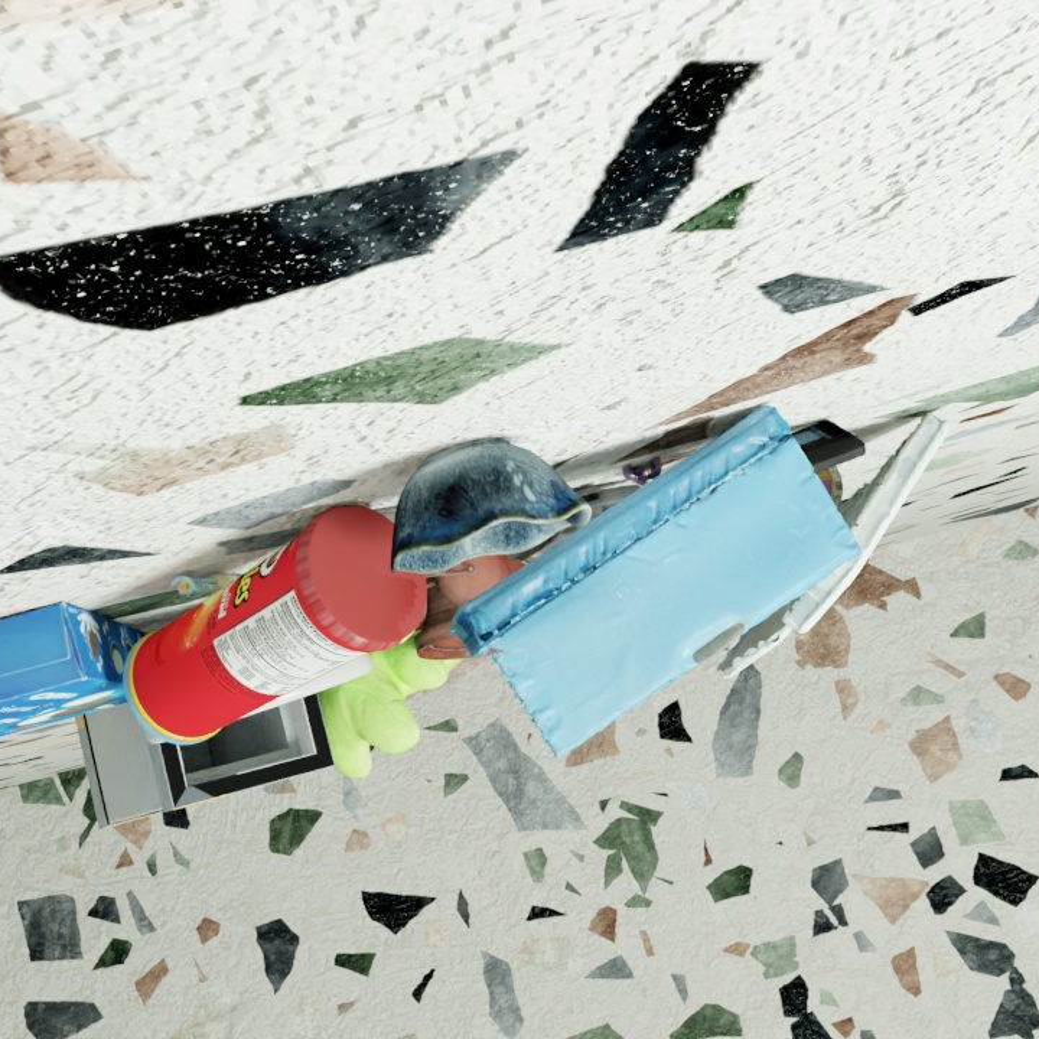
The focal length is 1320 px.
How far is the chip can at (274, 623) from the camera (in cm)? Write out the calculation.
Edges: (131, 707), (391, 539)
Physical size across the line of sight ≈ 19.0 cm
Size in the image = √((391 − 131)² + (707 − 539)²) = 310 px
Depth = focal length × physical size ÷ size in the image = 1320 × 19.0 ÷ 310 = 80.9 cm
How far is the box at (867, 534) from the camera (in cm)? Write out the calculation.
Edges: (937, 414), (732, 676)
Physical size across the line of sight ≈ 25.5 cm
Size in the image = √((937 − 732)² + (676 − 414)²) = 333 px
Depth = focal length × physical size ÷ size in the image = 1320 × 25.5 ÷ 333 = 101.1 cm
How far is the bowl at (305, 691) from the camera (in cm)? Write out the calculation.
Edges: (136, 719), (370, 669)
Physical size across the line of sight ≈ 18.1 cm
Size in the image = √((370 − 136)² + (719 − 669)²) = 239 px
Depth = focal length × physical size ÷ size in the image = 1320 × 18.1 ÷ 239 = 100.0 cm
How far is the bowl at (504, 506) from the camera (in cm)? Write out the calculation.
Edges: (391, 557), (591, 509)
Physical size across the line of sight ≈ 10.8 cm
Size in the image = √((591 − 391)² + (557 − 509)²) = 206 px
Depth = focal length × physical size ÷ size in the image = 1320 × 10.8 ÷ 206 = 69.2 cm
